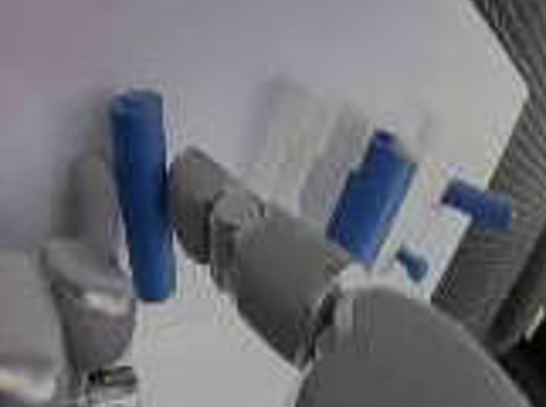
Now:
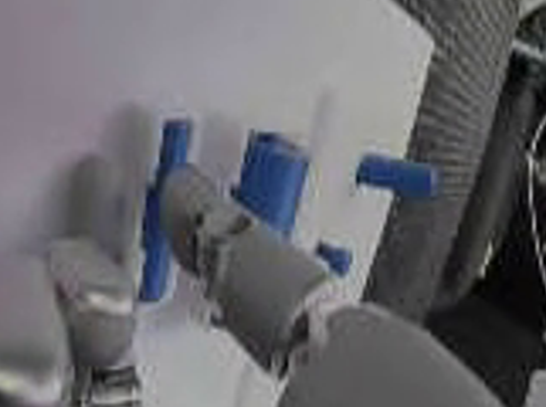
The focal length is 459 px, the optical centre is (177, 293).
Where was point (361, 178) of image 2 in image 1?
[447, 198]
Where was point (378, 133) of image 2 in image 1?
[466, 162]
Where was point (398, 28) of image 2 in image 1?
[497, 67]
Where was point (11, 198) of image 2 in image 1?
[166, 124]
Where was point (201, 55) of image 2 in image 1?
[335, 46]
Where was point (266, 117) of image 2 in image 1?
[376, 116]
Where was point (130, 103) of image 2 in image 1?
[273, 71]
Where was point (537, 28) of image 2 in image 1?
out of view
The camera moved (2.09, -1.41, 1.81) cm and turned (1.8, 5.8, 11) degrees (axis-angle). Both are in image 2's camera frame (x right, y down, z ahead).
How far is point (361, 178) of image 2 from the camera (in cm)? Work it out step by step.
Same point in image 1: (447, 198)
Lens distortion: too large to triangulate
Depth by eye ≈ 25.6 cm
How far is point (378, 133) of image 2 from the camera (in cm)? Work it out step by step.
Same point in image 1: (466, 162)
Lens distortion: too large to triangulate
Depth by eye ≈ 27.3 cm
